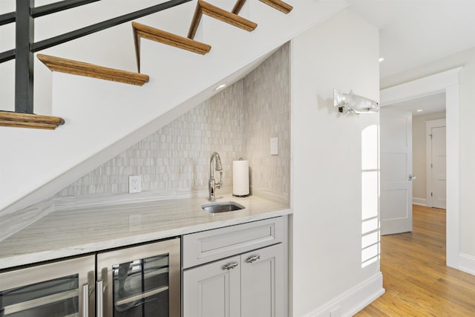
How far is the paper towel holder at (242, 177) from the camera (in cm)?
184.0
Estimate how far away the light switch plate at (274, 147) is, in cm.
162.2
